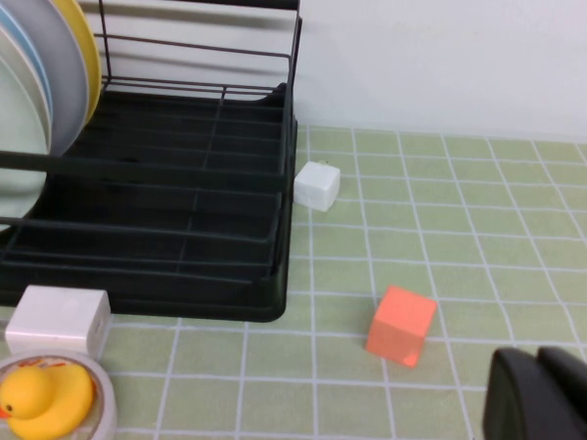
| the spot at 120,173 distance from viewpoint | 13.7in |
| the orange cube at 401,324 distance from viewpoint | 15.8in |
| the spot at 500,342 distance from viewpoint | 17.3in |
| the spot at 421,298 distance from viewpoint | 16.6in |
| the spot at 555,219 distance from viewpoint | 21.9in |
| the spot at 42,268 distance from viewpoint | 16.3in |
